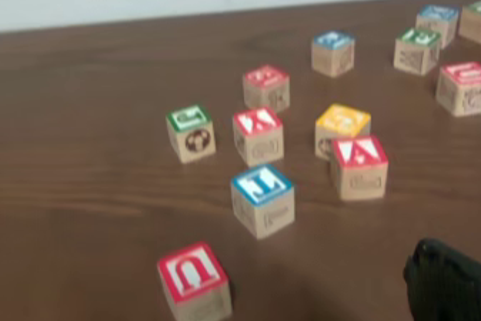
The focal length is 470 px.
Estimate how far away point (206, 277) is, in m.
0.243
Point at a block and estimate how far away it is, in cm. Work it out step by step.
Pixel: (191, 273)
Edge pixels: (168, 300), (225, 274)
Apparent span = √((225 - 168)² + (300 - 274)²) = 63 px
Physical span ≈ 3.2 cm
Distance = focal length · physical span / apparent span = 470 · 3.2 / 63 = 23.9 cm
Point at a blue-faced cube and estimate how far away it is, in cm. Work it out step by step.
Pixel: (334, 44)
Edge pixels: (333, 32), (333, 76)
Apparent span = 76 - 32 = 44 px
Physical span ≈ 4.3 cm
Distance = focal length · physical span / apparent span = 470 · 4.3 / 44 = 45.9 cm
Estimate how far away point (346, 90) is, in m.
0.419
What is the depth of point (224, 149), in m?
0.377
